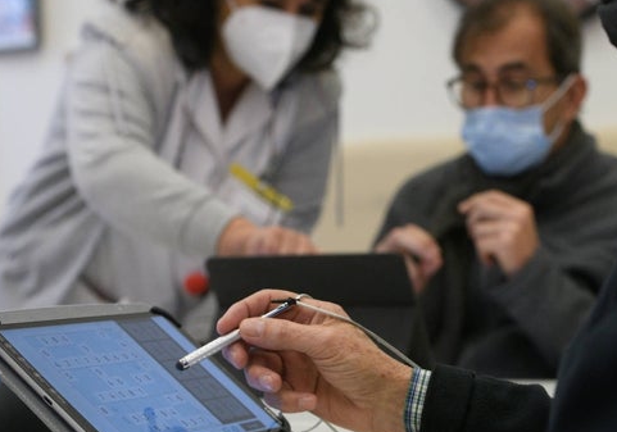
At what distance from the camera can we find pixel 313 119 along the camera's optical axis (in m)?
2.42

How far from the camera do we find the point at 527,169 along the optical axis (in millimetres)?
2280

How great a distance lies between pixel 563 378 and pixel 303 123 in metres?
1.71

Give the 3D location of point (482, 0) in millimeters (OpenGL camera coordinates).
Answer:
(347, 428, -2346)

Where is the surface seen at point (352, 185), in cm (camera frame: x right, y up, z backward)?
(11, 8, -308)

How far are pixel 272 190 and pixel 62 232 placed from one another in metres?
0.41

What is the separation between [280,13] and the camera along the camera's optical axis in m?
2.28

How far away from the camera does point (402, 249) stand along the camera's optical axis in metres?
2.15

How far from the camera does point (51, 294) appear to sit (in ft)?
7.31

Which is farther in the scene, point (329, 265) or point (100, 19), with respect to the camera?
point (100, 19)

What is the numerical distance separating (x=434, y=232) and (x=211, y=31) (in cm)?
58

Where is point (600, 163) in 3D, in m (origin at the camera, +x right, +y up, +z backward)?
(0.56, 0.10, -2.26)

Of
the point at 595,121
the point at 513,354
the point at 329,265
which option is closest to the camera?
the point at 329,265

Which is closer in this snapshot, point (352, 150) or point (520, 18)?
point (520, 18)

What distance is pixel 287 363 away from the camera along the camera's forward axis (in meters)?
1.10

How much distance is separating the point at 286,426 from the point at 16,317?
27cm

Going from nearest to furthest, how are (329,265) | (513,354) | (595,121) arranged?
(329,265), (513,354), (595,121)

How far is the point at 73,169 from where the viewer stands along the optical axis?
85.1 inches

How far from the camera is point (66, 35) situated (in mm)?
3732

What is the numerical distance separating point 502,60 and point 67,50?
186 centimetres

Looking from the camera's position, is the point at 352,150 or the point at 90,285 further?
the point at 352,150

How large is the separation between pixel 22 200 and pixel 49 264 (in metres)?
0.15

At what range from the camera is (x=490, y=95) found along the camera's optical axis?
228cm
